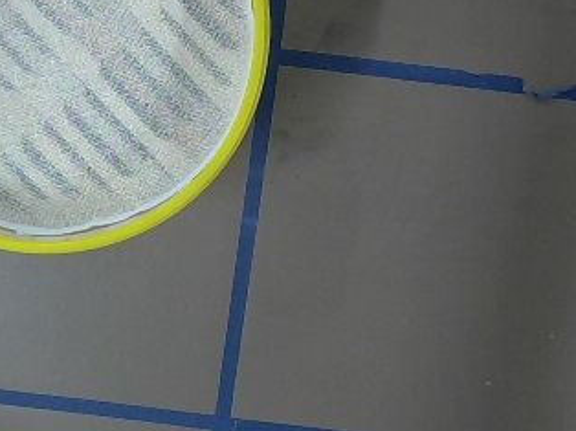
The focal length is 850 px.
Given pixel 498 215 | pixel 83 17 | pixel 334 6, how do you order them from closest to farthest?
pixel 83 17 → pixel 334 6 → pixel 498 215

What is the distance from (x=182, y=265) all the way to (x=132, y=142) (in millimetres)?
127

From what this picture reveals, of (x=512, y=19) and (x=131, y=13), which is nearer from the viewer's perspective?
(x=131, y=13)

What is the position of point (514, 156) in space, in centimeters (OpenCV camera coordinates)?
(13.8, -3.6, 53.0)

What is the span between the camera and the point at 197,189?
41.8cm

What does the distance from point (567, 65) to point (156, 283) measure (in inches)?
11.18

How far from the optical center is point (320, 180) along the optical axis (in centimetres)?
52.7

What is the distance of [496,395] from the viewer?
56.3cm

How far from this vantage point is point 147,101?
0.42 m

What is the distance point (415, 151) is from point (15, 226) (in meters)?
0.24

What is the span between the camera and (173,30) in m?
0.42

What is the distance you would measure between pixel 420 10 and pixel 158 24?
17.1cm

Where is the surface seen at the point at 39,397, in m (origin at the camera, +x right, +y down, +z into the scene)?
(-0.161, 0.118, 0.552)

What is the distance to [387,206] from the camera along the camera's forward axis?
0.53 meters

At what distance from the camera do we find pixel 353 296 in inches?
21.45

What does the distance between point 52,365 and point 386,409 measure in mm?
217

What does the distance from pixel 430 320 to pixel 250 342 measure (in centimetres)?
11.4

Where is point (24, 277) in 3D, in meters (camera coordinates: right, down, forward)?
(-0.167, 0.040, 0.534)

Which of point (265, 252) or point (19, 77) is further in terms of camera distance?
point (265, 252)

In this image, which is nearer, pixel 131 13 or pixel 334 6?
pixel 131 13

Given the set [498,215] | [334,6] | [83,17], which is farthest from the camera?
[498,215]

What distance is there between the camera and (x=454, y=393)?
0.56 meters

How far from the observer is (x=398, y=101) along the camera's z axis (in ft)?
1.70
